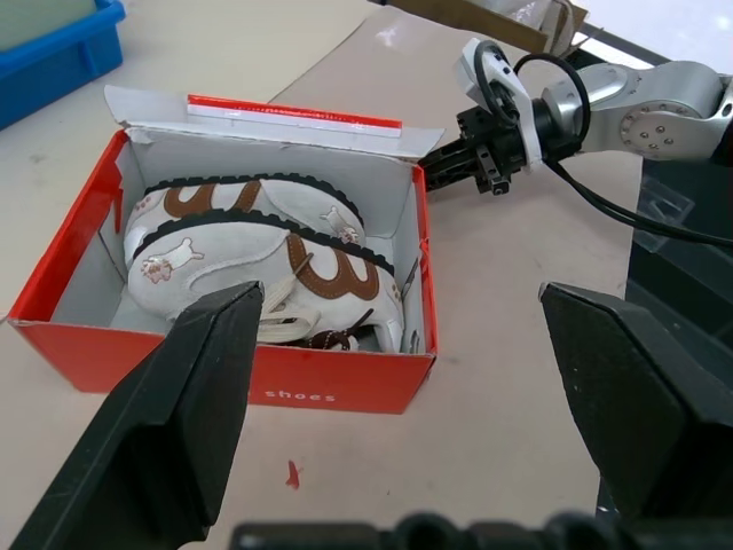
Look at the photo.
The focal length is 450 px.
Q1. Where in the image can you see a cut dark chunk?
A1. I can't find the cut dark chunk in this picture.

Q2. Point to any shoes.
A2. column 262, row 262

